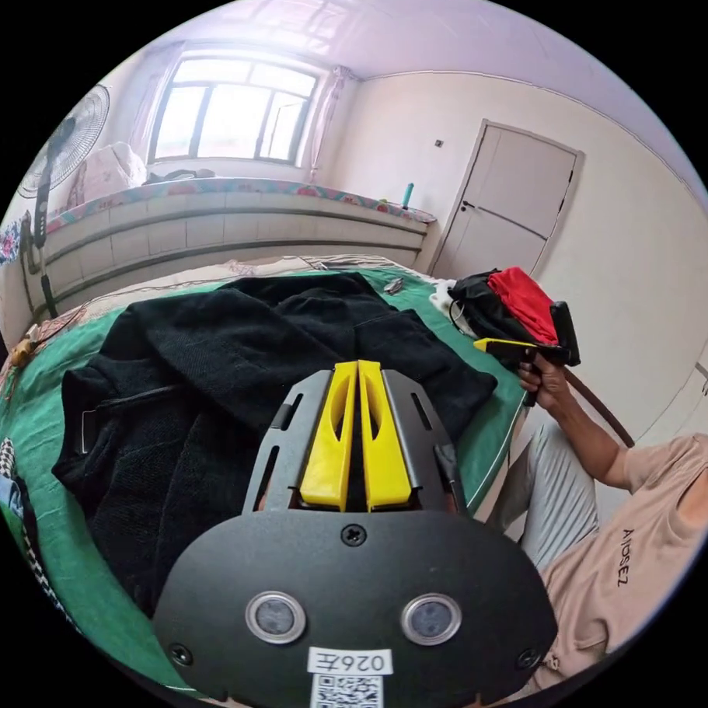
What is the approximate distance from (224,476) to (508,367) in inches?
26.91

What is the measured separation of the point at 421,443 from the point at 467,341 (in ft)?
2.026

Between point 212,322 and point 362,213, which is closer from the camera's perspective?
point 212,322

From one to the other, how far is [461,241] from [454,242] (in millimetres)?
82

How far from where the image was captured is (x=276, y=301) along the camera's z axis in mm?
507

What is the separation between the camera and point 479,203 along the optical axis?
5.593 ft

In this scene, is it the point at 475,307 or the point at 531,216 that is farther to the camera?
the point at 531,216

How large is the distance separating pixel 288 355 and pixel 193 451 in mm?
213

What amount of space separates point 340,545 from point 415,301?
766 mm

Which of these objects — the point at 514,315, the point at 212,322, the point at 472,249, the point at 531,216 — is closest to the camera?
the point at 212,322

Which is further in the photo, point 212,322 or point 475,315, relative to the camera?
point 475,315

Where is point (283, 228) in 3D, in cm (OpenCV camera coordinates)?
(-47.4, -84.3, 129.6)

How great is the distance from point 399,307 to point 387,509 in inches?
26.11

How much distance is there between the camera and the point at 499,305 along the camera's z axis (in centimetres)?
56.3

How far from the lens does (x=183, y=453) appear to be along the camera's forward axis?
0.193 meters

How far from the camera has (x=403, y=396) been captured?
98mm

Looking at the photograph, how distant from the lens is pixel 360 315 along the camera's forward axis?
1.655 ft

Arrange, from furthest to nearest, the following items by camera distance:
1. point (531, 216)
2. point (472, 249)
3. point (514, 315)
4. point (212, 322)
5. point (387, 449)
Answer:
point (472, 249) > point (531, 216) > point (514, 315) > point (212, 322) > point (387, 449)

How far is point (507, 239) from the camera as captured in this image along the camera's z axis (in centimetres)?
164.1

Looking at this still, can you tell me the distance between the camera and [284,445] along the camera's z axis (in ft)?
0.246

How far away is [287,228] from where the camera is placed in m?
1.318

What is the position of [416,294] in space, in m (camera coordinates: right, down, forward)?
(0.232, -0.224, 0.789)

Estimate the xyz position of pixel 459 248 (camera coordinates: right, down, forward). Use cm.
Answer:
(111.3, -114.5, 203.6)
